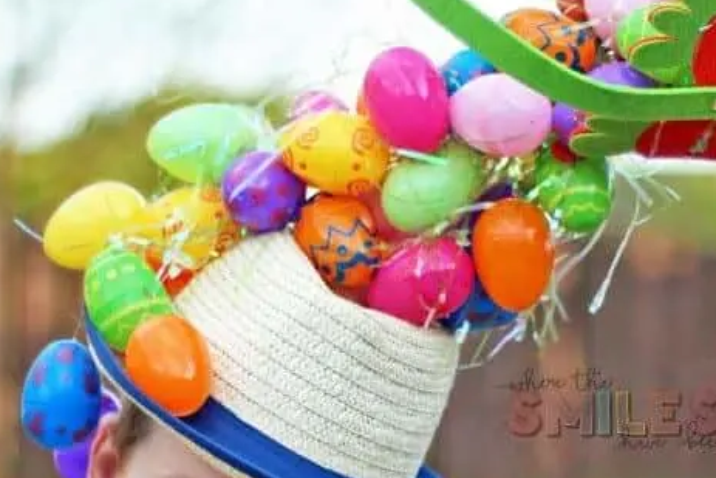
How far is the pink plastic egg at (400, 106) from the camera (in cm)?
228.5
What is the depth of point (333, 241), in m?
2.326
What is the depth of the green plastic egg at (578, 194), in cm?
236.5
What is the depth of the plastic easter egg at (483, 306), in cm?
241.8
